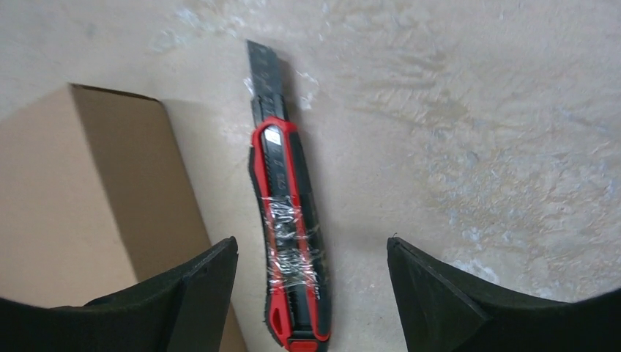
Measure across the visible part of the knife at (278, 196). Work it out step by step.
True span ≈ 3.1 cm
Edge pixels: (257, 199), (311, 193)
Span in the image = √((311 - 257)² + (199 - 193)²) = 54 px
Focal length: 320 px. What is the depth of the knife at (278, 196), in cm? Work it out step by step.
Distance = focal length · true span / span in the image = 320 · 3.1 / 54 = 18.4 cm
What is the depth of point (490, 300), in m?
0.07
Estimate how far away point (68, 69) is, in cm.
23.0
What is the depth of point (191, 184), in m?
0.21
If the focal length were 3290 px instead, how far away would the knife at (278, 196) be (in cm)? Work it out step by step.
Distance = focal length · true span / span in the image = 3290 · 3.1 / 54 = 188.9 cm
